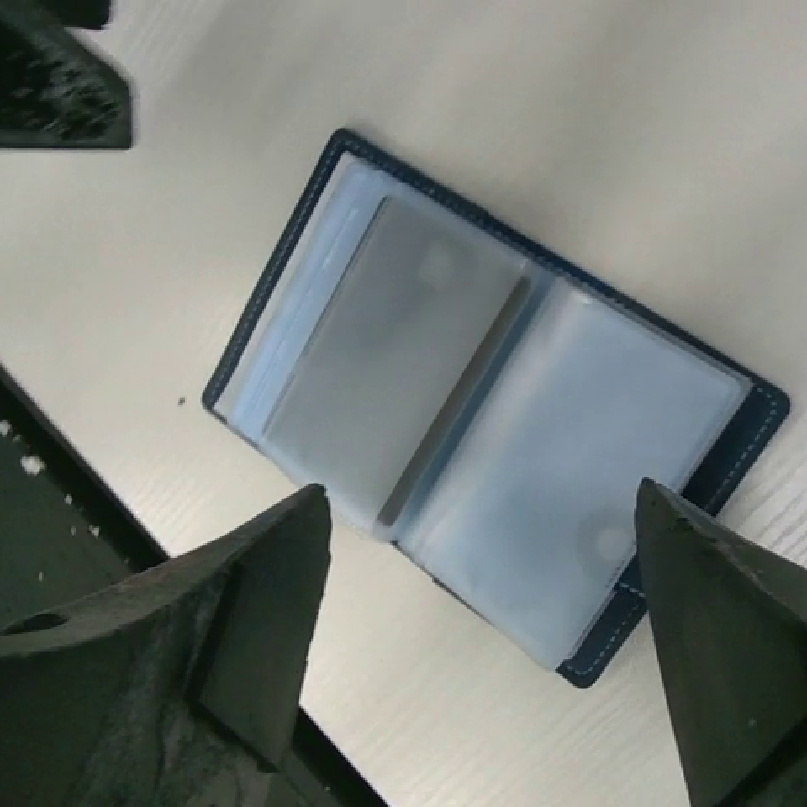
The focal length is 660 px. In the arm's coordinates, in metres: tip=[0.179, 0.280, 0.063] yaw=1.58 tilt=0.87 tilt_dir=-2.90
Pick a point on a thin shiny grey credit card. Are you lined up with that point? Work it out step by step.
Thin shiny grey credit card: at (424, 303)
Going straight down, the gripper lands at: (522, 474)
Gap right in the picture: about -0.031 m
Gap up in the picture: about 0.049 m
Picture right, in the arm's axes = (cos(yaw), sin(yaw)) = (cos(1.58), sin(1.58)) = (-0.009, 1.000)
Picture up, in the arm's axes = (-sin(yaw), cos(yaw)) = (-1.000, -0.009)
Move = gap right * picture right + gap up * picture up = -0.031 * (-0.009, 1.000) + 0.049 * (-1.000, -0.009) = (-0.049, -0.031) m
Target = tip + move = (0.179, 0.280) + (-0.049, -0.031) = (0.130, 0.249) m
Length of the move = sqrt((-0.049)^2 + (-0.031)^2) = 0.058 m
Lined up (within 0.02 m)? 0.058 >= 0.02, so no
